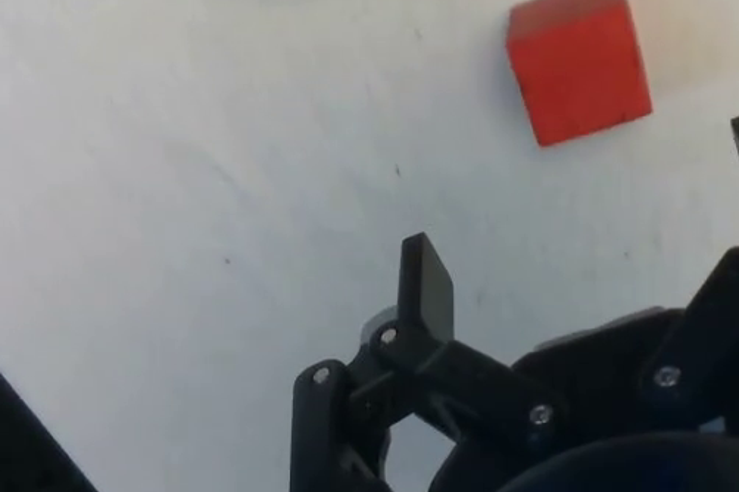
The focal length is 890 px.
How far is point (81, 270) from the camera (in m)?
0.50
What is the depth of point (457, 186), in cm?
45.0
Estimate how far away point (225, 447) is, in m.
0.57
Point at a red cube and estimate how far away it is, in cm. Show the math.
Position in the image: (579, 58)
Edges: (516, 80), (638, 41)
Apparent size = √((638 − 516)² + (80 − 41)²) = 128 px
Actual size ≈ 5.0 cm
Depth = focal length × actual size ÷ apparent size = 890 × 5.0 ÷ 128 = 34.8 cm
